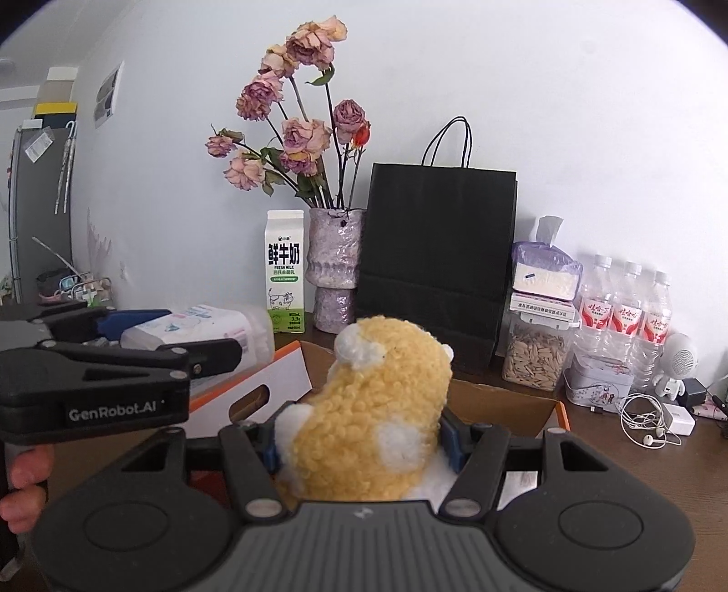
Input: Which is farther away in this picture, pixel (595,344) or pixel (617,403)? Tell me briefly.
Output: Pixel (595,344) lies farther out.
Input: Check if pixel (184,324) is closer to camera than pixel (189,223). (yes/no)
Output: Yes
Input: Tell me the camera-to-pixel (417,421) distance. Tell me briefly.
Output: Its depth is about 4.3 in.
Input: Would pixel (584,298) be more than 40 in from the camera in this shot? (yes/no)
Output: No
